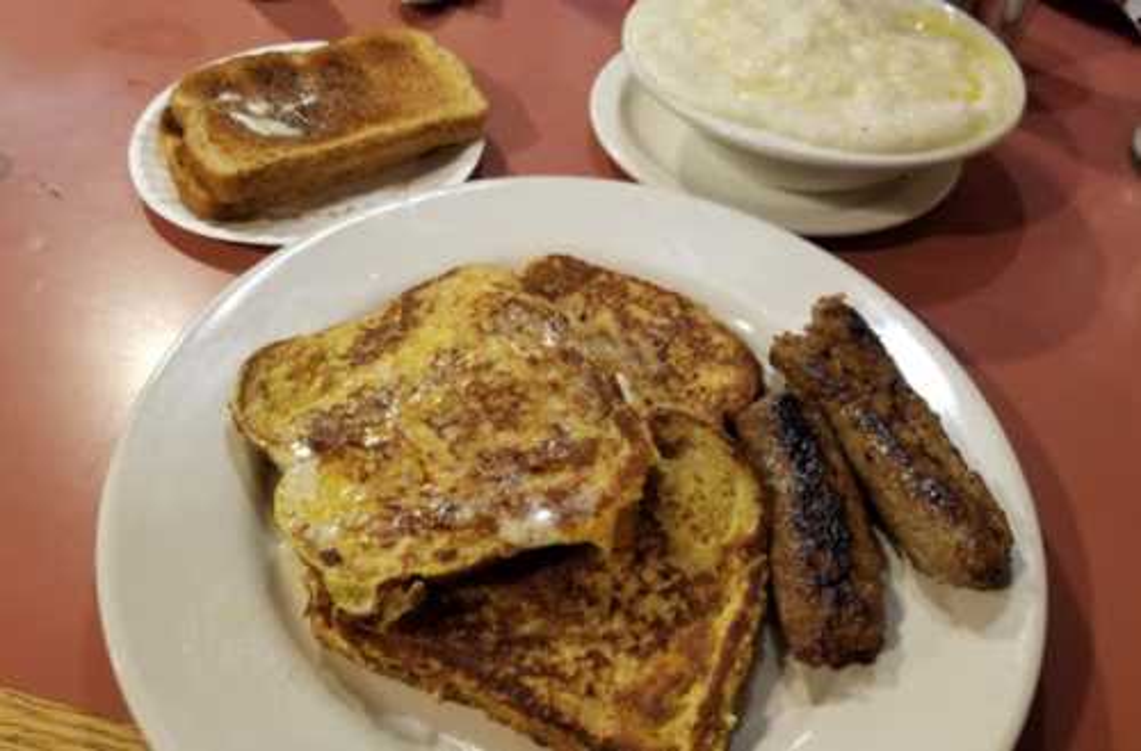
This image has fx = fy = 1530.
Check which of the browned sausage link seen at (897, 450) and the small white plate seen at (742, 172) is farther from the camera. Format: JSON
Answer: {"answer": "small white plate"}
Teleop here, how wide is the browned sausage link seen at (897, 450) so I can set the jaws, in m? Format: JSON
Answer: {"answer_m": 0.027}
Along its longest axis, how long is the browned sausage link seen at (897, 450), in m? Format: JSON
Answer: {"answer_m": 0.091}
the depth at the french toast slice seen at (441, 441), in m? Format: JSON
Answer: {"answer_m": 0.426}
How wide should I open the fingers to get around the french toast slice seen at (441, 441), in m? Format: JSON
Answer: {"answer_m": 0.107}
